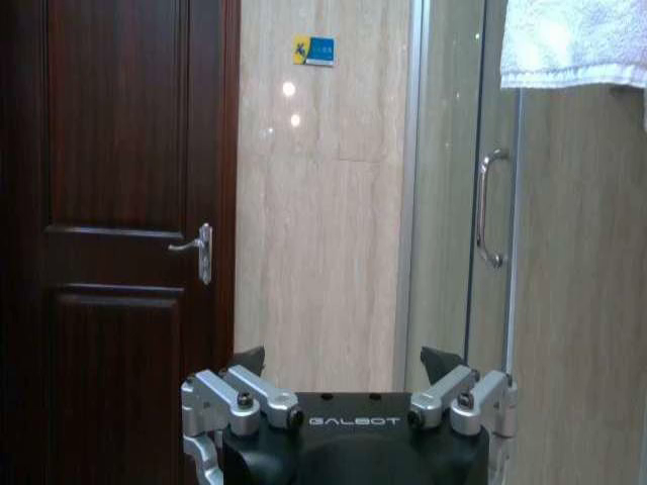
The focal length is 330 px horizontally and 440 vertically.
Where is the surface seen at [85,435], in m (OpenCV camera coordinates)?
(-0.825, 0.484, 1.114)

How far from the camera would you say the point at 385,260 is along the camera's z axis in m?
1.037

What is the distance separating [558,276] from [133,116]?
4.703 ft

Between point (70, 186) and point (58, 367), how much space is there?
0.452 meters

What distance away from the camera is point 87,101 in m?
1.049

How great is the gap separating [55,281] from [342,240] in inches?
37.10

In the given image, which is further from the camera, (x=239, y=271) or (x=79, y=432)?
(x=79, y=432)

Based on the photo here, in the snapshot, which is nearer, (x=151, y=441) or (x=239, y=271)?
(x=239, y=271)

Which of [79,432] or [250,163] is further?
[79,432]

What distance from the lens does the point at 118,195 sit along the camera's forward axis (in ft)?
3.520

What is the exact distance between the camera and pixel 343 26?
1002 mm

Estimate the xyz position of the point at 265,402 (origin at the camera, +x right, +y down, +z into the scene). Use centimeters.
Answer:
(-2.6, 4.9, 13.8)

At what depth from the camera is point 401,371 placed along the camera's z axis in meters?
1.021

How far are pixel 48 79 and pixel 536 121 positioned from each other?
154.7 centimetres

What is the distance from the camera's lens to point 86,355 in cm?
109.4

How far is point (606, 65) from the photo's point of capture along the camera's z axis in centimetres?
36.4

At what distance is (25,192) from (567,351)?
1.797m

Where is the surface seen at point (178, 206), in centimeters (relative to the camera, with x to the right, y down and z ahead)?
(-49.3, -9.9, 108.6)

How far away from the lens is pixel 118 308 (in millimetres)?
1092

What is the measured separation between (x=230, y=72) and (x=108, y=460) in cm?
106.0

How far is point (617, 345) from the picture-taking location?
1092 millimetres
